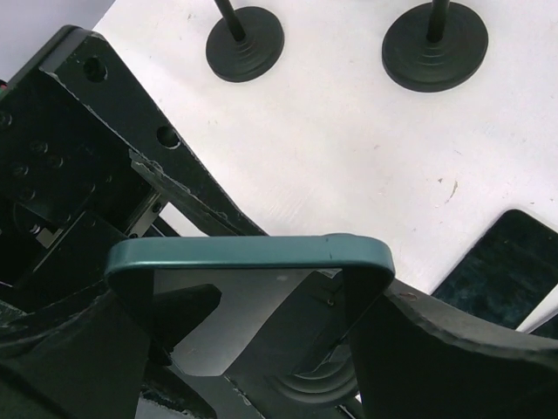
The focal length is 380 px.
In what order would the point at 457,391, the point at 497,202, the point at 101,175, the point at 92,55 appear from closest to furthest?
the point at 457,391 < the point at 92,55 < the point at 101,175 < the point at 497,202

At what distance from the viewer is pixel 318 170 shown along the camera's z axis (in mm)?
453

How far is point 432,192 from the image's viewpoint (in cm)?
41.3

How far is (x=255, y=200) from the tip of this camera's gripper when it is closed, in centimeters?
31.8

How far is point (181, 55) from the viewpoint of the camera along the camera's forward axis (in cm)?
55.7

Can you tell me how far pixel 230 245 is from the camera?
94 millimetres

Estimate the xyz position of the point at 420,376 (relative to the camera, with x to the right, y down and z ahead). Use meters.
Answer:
(0.030, 0.036, 0.082)

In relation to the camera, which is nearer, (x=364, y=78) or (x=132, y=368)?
(x=132, y=368)

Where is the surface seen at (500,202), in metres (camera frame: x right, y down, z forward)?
(0.224, -0.007, 0.393)

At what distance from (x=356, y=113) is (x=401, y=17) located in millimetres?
127

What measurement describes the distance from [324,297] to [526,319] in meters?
0.341

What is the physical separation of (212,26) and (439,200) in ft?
1.326

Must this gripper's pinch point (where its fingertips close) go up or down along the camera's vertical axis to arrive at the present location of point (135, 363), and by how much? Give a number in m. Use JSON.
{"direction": "down", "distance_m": 0.027}

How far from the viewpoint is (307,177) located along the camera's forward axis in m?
0.454

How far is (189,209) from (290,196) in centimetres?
30.5

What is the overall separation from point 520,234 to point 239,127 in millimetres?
338

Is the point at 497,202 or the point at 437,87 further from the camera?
the point at 437,87

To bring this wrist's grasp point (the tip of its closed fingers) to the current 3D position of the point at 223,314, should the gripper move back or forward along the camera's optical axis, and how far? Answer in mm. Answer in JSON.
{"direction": "back", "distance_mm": 34}

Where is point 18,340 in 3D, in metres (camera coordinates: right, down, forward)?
(-0.051, 0.026, 0.070)

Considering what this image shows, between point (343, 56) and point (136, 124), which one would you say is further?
point (343, 56)

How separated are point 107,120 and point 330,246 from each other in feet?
0.293

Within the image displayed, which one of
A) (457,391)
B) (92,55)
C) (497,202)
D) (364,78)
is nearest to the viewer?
(457,391)

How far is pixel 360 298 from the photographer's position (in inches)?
4.23

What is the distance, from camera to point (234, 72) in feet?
1.665

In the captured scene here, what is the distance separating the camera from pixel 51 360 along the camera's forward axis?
65mm

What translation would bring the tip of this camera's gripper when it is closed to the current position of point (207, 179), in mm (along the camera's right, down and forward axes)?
(-18, -31, -2)

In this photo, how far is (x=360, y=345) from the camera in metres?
0.126
